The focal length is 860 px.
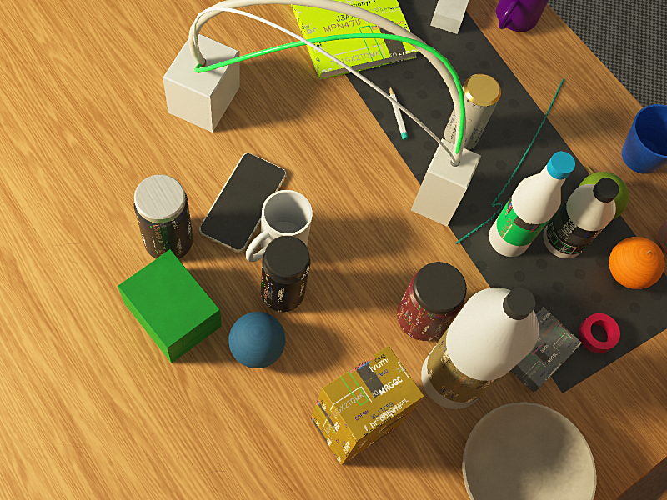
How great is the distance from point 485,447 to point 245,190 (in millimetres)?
487

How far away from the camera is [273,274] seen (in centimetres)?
106.0

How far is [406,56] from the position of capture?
1.349m

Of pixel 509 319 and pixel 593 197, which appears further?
pixel 593 197

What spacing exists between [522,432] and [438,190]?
0.342 meters

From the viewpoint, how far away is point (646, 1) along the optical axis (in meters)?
2.605

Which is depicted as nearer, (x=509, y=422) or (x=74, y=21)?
(x=509, y=422)

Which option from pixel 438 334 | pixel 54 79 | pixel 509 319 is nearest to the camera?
pixel 509 319

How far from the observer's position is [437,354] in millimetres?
1063

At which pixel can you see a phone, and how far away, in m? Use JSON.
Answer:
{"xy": [242, 202], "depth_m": 1.224}

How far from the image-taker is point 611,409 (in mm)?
1166

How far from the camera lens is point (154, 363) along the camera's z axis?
1130mm

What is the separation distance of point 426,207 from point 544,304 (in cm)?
21.7

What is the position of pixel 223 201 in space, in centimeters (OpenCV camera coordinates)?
(-15.7, -7.0, 122.2)

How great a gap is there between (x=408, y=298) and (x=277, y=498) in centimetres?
30.3

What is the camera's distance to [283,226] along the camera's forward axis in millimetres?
1220

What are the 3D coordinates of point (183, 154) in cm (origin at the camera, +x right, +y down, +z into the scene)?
(-22.1, -14.0, 125.4)

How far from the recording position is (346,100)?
1317 millimetres
